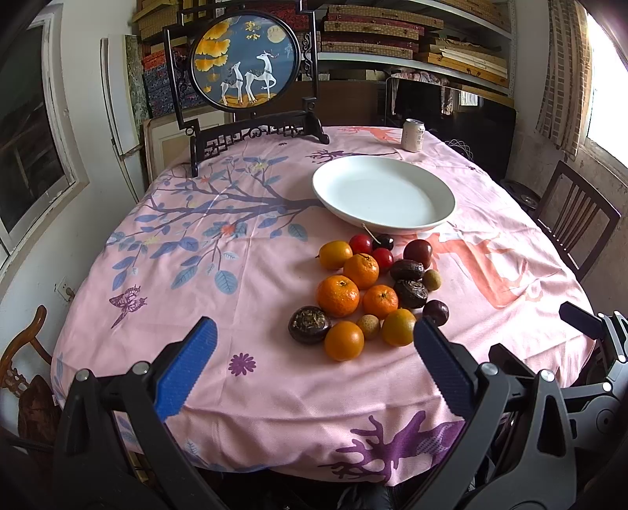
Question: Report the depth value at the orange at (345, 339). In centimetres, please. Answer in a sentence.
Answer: Seen from the camera, the orange at (345, 339) lies at a depth of 20.0 centimetres.

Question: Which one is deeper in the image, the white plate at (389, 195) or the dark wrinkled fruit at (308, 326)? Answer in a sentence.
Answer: When the dark wrinkled fruit at (308, 326) and the white plate at (389, 195) are compared by camera distance, the farther is the white plate.

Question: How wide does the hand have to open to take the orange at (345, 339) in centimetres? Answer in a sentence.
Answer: To fit around the orange at (345, 339), the fingers should spread 3.7 centimetres.

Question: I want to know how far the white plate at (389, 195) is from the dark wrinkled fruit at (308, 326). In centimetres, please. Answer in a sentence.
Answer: The white plate at (389, 195) and the dark wrinkled fruit at (308, 326) are 29.8 centimetres apart.

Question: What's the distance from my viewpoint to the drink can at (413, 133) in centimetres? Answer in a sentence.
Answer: From where the picture was taken, the drink can at (413, 133) is about 57.7 centimetres away.

